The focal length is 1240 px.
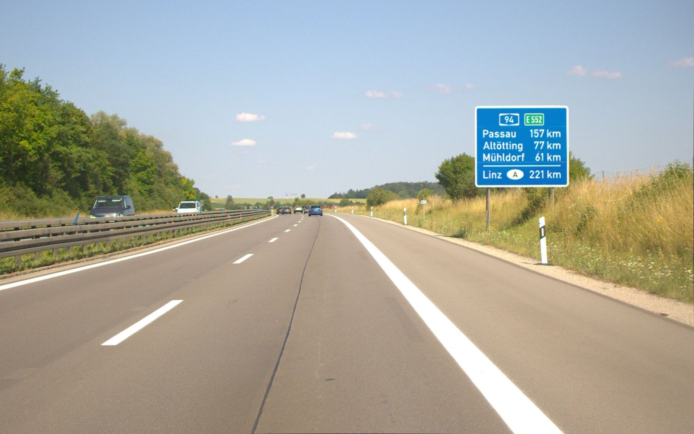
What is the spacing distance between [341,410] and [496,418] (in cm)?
113

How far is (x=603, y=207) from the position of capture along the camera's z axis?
36679 mm

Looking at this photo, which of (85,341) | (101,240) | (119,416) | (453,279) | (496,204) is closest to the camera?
(119,416)

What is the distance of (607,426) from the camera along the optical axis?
26.9ft

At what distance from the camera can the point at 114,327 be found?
14778mm

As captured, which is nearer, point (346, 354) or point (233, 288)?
point (346, 354)

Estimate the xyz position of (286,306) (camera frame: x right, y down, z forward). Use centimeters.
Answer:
(-81, 131, 1735)

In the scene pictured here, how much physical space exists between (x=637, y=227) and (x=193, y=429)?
23965mm

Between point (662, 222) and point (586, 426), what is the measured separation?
20.7 m

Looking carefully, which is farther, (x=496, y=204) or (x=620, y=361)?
(x=496, y=204)

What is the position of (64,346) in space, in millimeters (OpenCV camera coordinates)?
(-2926, 1392, 12941)

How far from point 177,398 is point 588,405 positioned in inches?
121

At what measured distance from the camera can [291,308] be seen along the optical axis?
671 inches

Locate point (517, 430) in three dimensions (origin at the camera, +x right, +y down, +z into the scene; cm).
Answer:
(112, 141, 803)

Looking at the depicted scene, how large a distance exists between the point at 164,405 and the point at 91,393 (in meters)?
0.89

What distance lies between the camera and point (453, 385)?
10074 mm

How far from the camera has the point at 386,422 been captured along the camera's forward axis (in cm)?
839

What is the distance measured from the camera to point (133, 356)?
39.9 feet

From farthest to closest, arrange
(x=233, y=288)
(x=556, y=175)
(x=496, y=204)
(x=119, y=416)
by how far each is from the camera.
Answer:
(x=496, y=204) > (x=556, y=175) > (x=233, y=288) > (x=119, y=416)

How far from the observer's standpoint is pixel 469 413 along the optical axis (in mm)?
8716

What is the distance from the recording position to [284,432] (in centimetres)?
806

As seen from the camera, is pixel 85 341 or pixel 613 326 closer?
pixel 85 341

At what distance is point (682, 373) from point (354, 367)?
286 centimetres
